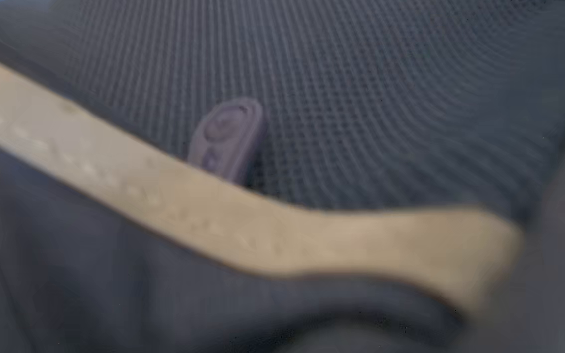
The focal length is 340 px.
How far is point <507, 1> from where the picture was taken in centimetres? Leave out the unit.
8.9

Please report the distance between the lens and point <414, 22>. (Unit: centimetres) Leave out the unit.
8.8

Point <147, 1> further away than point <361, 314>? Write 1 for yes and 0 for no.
1

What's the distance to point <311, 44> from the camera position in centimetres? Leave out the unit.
8.7

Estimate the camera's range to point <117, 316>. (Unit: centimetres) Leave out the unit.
7.3

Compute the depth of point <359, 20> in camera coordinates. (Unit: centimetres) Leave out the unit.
8.9

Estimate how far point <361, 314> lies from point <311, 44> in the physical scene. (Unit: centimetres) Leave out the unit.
6.0

